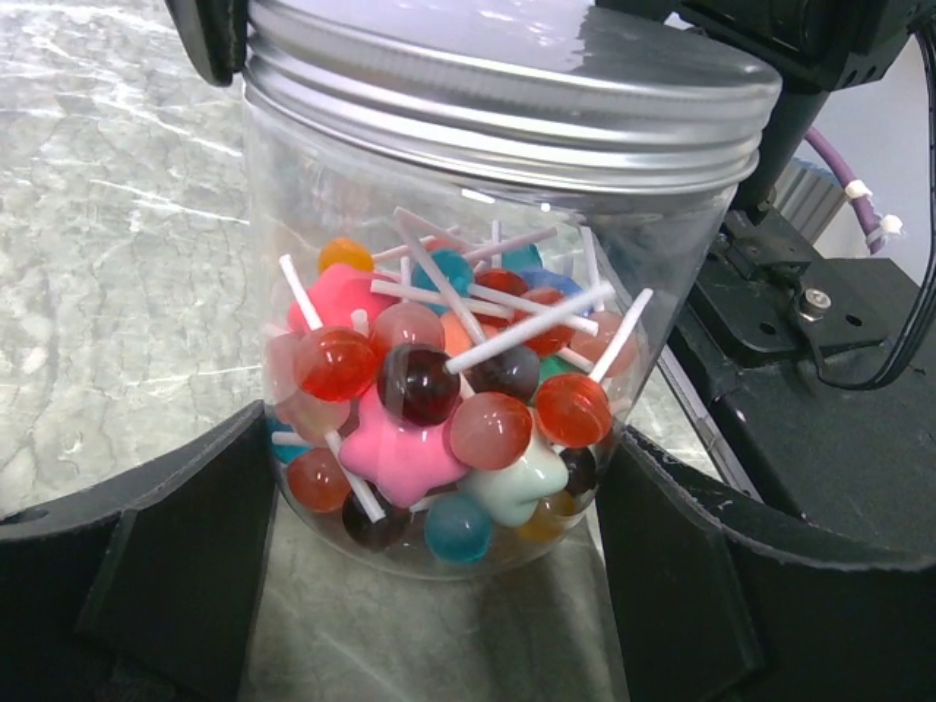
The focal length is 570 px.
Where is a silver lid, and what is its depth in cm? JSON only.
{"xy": [541, 94], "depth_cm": 6.4}
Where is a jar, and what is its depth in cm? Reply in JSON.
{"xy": [492, 183], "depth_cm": 7.0}
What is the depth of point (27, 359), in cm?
16.4
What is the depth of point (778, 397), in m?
0.194
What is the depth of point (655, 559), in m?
0.094
